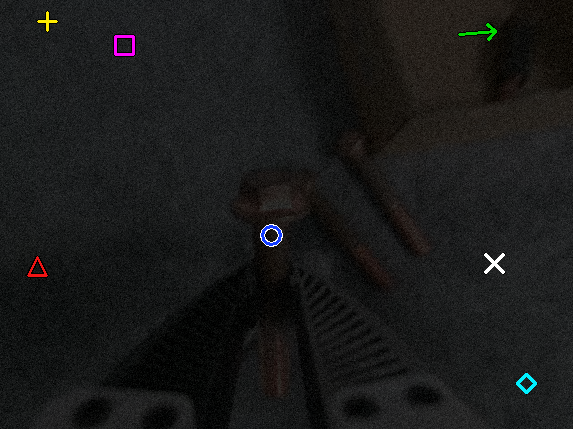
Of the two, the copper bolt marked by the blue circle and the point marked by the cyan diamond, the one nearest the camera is the copper bolt marked by the blue circle.
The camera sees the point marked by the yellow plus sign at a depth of 23 cm.
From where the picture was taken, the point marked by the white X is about 22 cm away.
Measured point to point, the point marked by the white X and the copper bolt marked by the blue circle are 16 cm apart.
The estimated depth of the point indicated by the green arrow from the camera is 27 cm.
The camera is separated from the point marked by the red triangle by 19 cm.
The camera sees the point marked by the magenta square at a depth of 23 cm.
